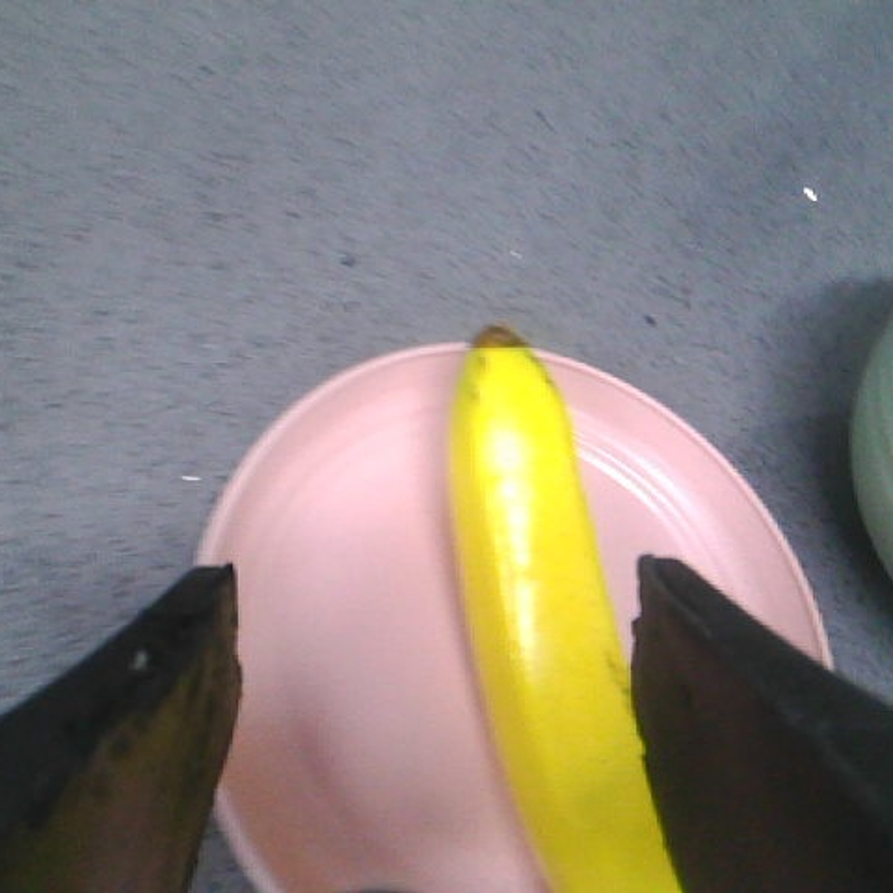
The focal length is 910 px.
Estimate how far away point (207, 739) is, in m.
0.095
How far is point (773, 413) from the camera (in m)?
0.367
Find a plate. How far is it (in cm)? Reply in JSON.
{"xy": [358, 782], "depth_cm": 24.8}
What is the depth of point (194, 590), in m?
0.102
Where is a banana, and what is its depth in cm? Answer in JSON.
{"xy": [553, 670], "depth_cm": 23.4}
